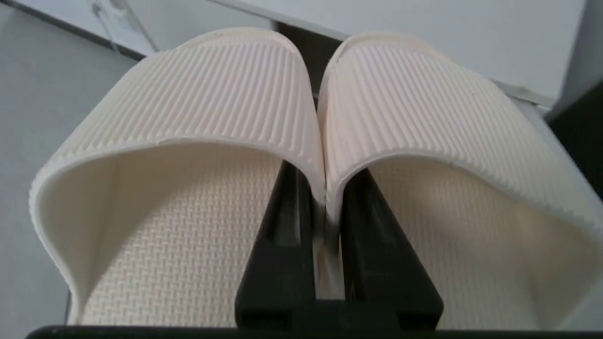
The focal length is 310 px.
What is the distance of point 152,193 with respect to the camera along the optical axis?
0.226 m

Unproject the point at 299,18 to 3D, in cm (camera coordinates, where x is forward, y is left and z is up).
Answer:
(33.2, 0.1, 16.3)

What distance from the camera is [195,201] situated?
9.21 inches

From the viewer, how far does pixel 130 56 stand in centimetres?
96.0

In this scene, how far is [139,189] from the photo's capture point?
0.223 m

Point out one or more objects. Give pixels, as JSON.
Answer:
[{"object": "cream slippers", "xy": [217, 122]}]

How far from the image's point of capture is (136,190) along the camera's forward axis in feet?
0.729

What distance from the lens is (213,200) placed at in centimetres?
23.2

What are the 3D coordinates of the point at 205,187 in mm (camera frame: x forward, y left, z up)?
(233, 71, -15)

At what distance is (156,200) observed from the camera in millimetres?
226

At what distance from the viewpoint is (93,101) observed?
1.314 metres
